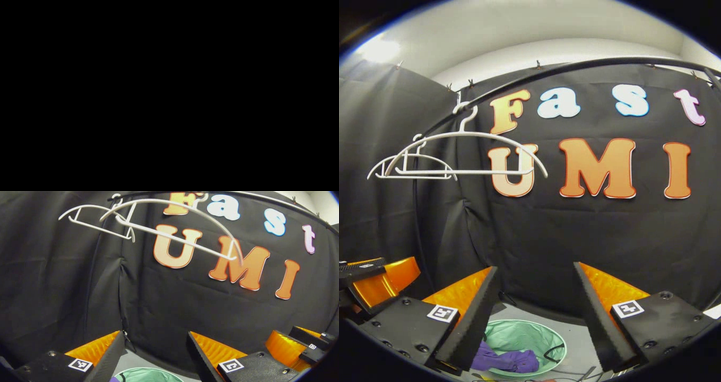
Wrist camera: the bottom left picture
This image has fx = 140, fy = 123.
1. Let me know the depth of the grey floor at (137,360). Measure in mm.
891 mm
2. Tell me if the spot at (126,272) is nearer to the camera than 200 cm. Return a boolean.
True
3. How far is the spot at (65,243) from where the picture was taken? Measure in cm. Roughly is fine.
49 cm
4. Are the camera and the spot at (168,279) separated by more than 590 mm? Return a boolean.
True
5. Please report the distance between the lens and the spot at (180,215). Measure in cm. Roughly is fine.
77 cm
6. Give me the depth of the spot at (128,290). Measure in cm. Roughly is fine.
102 cm
